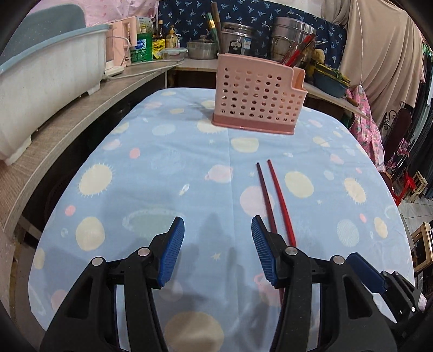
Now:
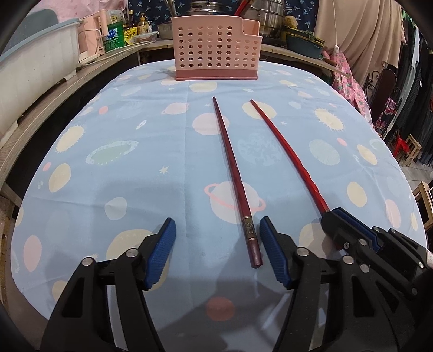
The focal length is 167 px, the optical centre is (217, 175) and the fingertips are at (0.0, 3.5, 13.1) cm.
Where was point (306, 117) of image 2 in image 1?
[337, 190]
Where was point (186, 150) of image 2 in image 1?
[236, 235]
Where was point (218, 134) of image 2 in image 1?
[265, 216]
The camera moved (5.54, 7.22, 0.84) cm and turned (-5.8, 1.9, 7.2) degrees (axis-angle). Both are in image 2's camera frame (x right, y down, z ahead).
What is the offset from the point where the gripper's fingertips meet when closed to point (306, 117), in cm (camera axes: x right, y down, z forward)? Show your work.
Match in image 1: (337, 190)
Lens distortion: too large to triangulate
Depth ≈ 23.1 cm
Right of the camera ≈ 14.5 cm
Down from the camera ≈ -9.5 cm
Offset = (right, down, depth) - fingertips = (14.5, -9.5, 23.1) - (0.0, 3.5, 13.1) = (14.5, -13.0, 10.0) cm
If I closed now, would that point be between the fingertips? no
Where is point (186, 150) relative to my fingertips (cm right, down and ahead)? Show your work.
Match in image 1: (236, 235)
Lens distortion: small
Without the rotation = (236, 235) rotated by (5.8, -1.9, -7.2) degrees = (236, 214)
Disparity in y = 214 - 150 = 64 px
Pixels from centre = 214 - 175 = 39 px
Depth = (focal length · move down - pixels from centre · move ahead) / disparity = (167 · 7.22 - 39 · 0.84) / 64 = (1205.74 - 32.76) / 64 = 1172.98 / 64 = 18.3 cm
Right of the camera = (x - centre x) · depth / focal length = (186 - 217) · 18.3 / 167 = -3.4 cm
Down from the camera = (y - centre y) · depth / focal length = (150 - 175) · 18.3 / 167 = -2.7 cm
Offset = (right, down, depth) - fingertips = (-3.4, -2.7, 18.3) - (0.0, 3.5, 13.1) = (-3.4, -6.2, 5.2) cm
If I closed now, would that point be between the fingertips? no
